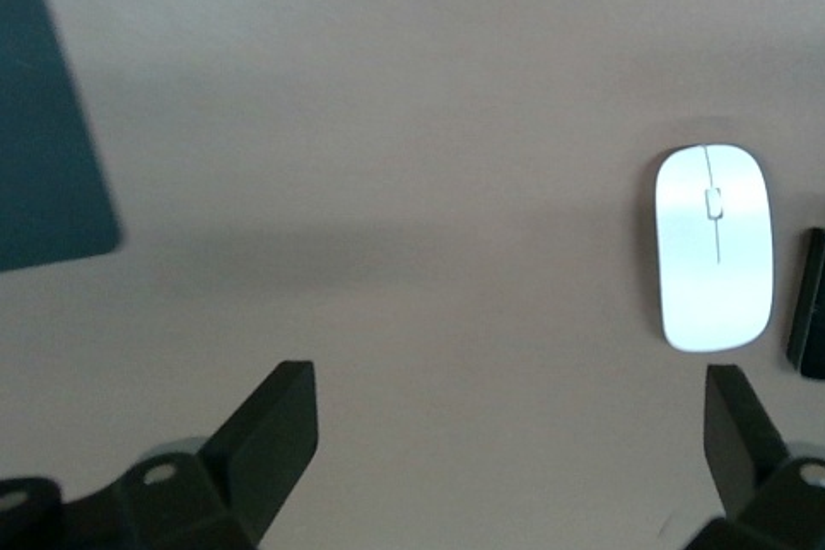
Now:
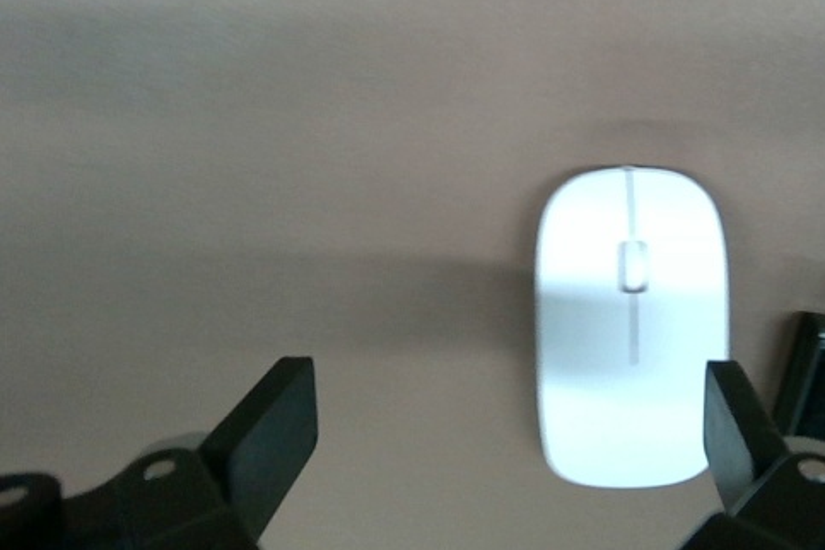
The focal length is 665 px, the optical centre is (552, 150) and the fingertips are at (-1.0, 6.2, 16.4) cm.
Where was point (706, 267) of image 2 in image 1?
[756, 202]
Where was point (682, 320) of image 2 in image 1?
[745, 233]
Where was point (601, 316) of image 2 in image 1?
[697, 234]
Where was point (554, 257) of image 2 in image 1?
[666, 202]
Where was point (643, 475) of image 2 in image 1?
[726, 336]
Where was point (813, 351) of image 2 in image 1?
[822, 248]
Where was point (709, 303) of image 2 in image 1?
[760, 224]
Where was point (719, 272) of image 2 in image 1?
[765, 205]
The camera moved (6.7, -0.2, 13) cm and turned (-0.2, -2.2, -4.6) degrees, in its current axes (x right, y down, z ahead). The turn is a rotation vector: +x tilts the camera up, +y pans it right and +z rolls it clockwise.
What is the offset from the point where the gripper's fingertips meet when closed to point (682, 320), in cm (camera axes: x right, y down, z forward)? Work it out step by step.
Match in image 1: (745, 233)
Lens distortion: small
Corrected for the turn = (745, 233) rotated by (0.2, 2.2, 4.6) degrees = (766, 248)
Shift in x = 766 - 682 = 84 px
Pixels from centre = 766 - 552 = 214 px
Depth = (focal length · move right - pixels from centre · move ahead) / shift = (665 · 6.7 - 214 · 13) / 84 = (4455.5 - 2782) / 84 = 1673.5 / 84 = 19.9 cm
Right of the camera = (x - centre x) · depth / focal length = (682 - 552) · 19.9 / 665 = 3.9 cm
Down from the camera = (y - centre y) · depth / focal length = (320 - 150) · 19.9 / 665 = 5.1 cm
Offset = (right, down, depth) - fingertips = (3.9, 5.1, 19.9) - (-1.0, 6.2, 16.4) = (4.9, -1.1, 3.5) cm
Is that point where the fingertips would close? no
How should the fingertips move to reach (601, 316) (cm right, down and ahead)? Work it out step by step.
Match in image 1: (697, 234)
Lens distortion: small
Corrected for the turn = (697, 234) rotated by (0.2, 2.2, 4.6) degrees = (717, 245)
Shift in x = 717 - 601 = 116 px
Pixels from centre = 717 - 552 = 165 px
Depth = (focal length · move right - pixels from centre · move ahead) / shift = (665 · 6.7 - 165 · 13) / 116 = (4455.5 - 2145) / 116 = 2310.5 / 116 = 19.9 cm
Right of the camera = (x - centre x) · depth / focal length = (601 - 552) · 19.9 / 665 = 1.5 cm
Down from the camera = (y - centre y) · depth / focal length = (316 - 150) · 19.9 / 665 = 5.0 cm
Offset = (right, down, depth) - fingertips = (1.5, 5.0, 19.9) - (-1.0, 6.2, 16.4) = (2.5, -1.2, 3.5) cm
Is that point where the fingertips would close? no
